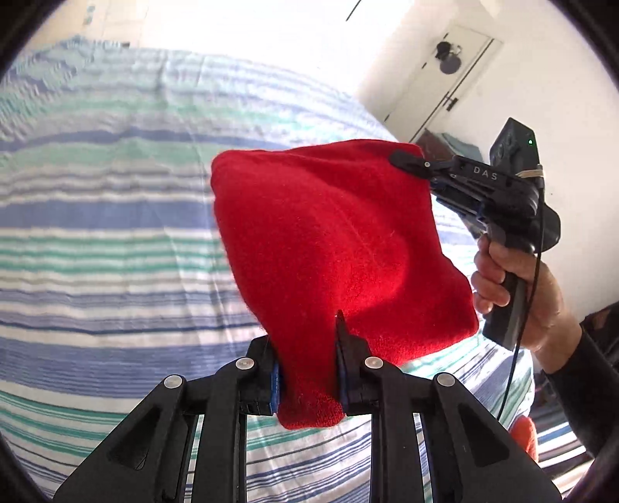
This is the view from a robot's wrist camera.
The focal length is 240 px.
What's the straight distance from the spot at [188, 120] over to the spot at [377, 101]?
a) 136 centimetres
b) 268 centimetres
b
Depth of the spot at [206, 330] from the viewer?
a) 21 centimetres
b) 37 centimetres
c) 12 centimetres
d) 65 centimetres
a
Work out how far the spot at [173, 312] is from the camera's viewpoint.
a) 42 centimetres
b) 20 centimetres
c) 86 centimetres
b
What margin of depth does the spot at [377, 101] have over the spot at [224, 325]?
a) 104 centimetres
b) 210 centimetres
b
Is the spot at [188, 120] less than 25 centimetres from the camera?
a) No
b) Yes
a
So how much further back is the spot at [403, 95] than the spot at [462, 354], then?
a) 101 centimetres
b) 775 centimetres
c) 393 centimetres
d) 199 centimetres
d
Straight-line distance, the spot at [206, 330] to the spot at [403, 95]?
a) 329 centimetres
b) 183 centimetres
a
